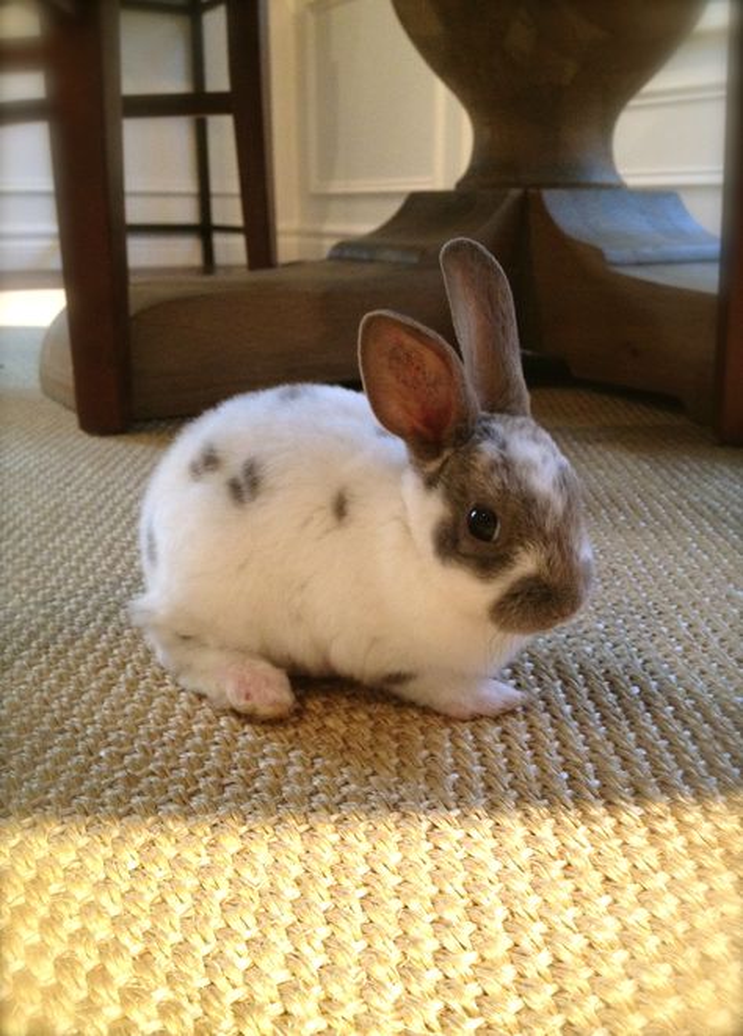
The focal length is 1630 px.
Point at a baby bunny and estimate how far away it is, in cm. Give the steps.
Pixel: (367, 521)
Endpoints: (155, 652), (532, 422)
Size in pixels = √((532 - 155)² + (652 - 422)²) = 442 px
Physical size ≈ 15.0 cm
Distance from the camera = focal length × physical size / size in pixels = 1630 × 15.0 / 442 = 55.3 cm
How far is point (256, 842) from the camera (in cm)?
47.8
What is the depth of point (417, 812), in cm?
49.3
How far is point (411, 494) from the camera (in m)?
0.541
